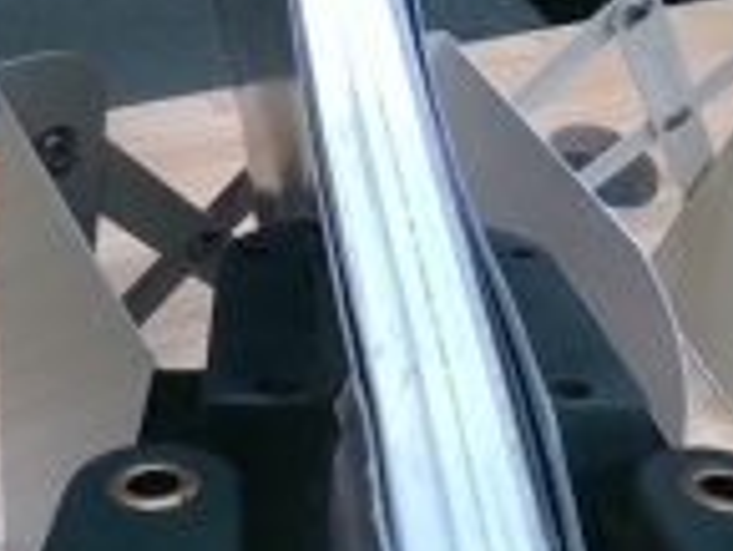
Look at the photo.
Guess how far the point at <690, 53> is from the lens. (in centimetres)
53.4cm, roughly.

Estimate how far from the lens the point at <209, 73> is. (in centimetres)
Approximately 142.5cm.

Which of these two is further from the camera: the point at <700, 68>, the point at <467, 27>?
That's the point at <467, 27>.

From where this photo was taken, how far away is the point at <255, 422> in centimetres?
Looks like 8.1cm.

Let me check the distance from the point at <467, 27> to the point at <442, 73>. (in centimetres)
About 144.8cm, straight-line.

depth from camera for the point at <442, 73>
(in centimetres)
The point at <442, 73> sits about 24.2cm away.

How far into the scene is the point at <538, 209>, counting from the camera in centimetres?
I'd estimate 23.1cm.

